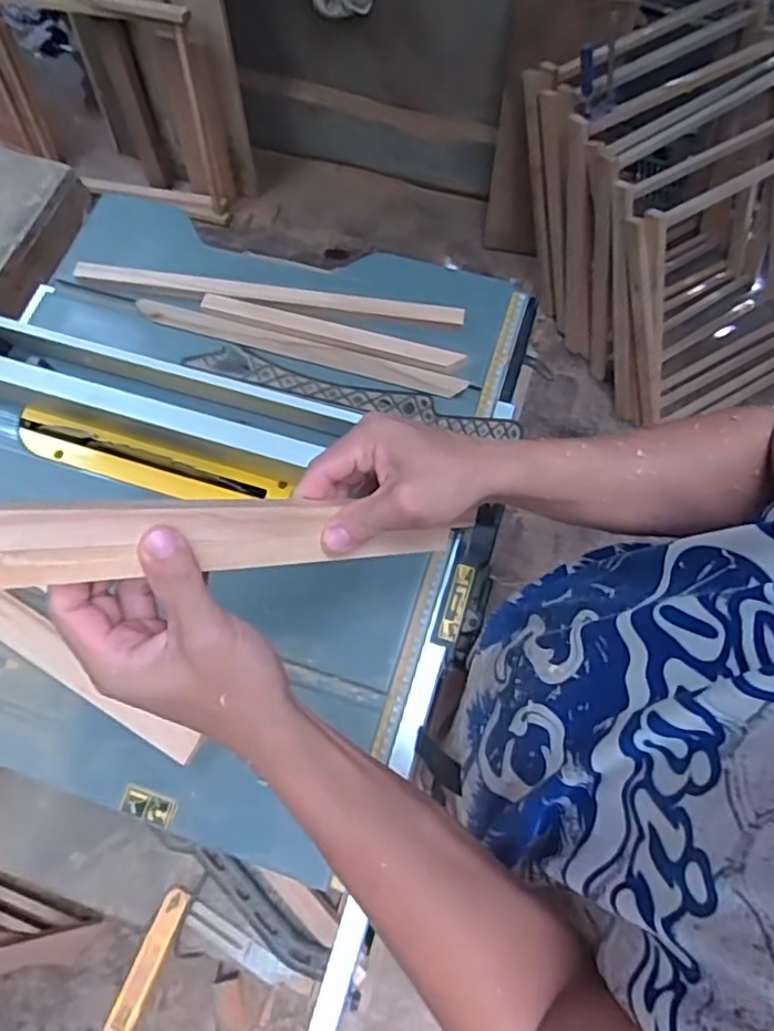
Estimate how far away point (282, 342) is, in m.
0.74
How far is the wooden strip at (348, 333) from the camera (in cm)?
74.1
